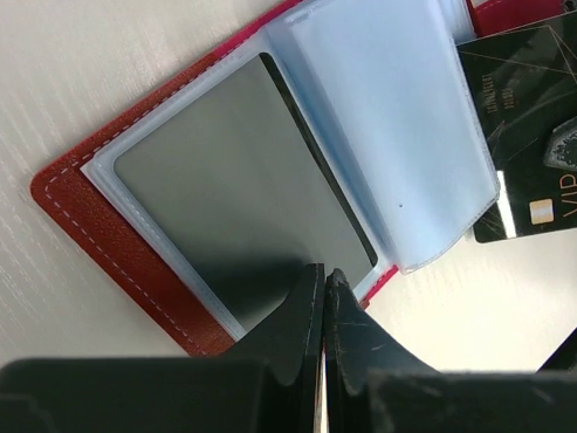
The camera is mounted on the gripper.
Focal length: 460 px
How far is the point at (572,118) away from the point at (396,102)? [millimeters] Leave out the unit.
71

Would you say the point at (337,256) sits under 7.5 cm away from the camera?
no

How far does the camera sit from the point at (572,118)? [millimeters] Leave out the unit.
158

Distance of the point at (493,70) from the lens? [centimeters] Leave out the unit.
15.9

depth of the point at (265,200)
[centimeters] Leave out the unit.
13.5

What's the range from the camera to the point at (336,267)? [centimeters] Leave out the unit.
15.0

